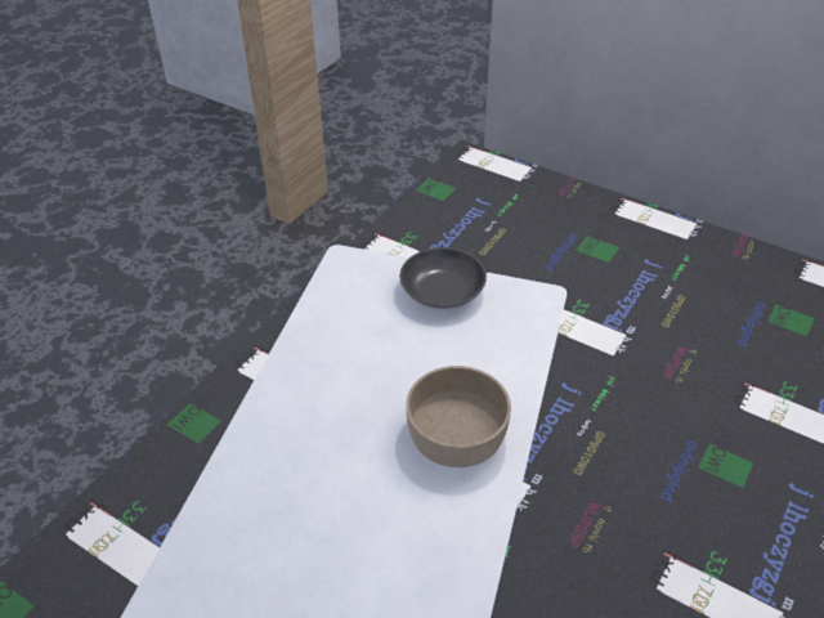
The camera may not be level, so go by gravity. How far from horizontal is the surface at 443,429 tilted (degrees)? 0 deg.
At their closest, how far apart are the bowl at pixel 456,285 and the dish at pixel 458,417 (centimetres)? 9 cm.
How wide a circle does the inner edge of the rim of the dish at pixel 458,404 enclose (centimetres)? 9 cm.
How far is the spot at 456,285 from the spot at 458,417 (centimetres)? 18 cm.
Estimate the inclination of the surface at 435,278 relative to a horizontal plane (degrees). 2 deg.
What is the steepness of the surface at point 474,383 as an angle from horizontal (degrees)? 85 deg.
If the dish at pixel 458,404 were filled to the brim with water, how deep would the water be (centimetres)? 3 cm.
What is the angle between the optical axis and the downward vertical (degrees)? 46 deg.
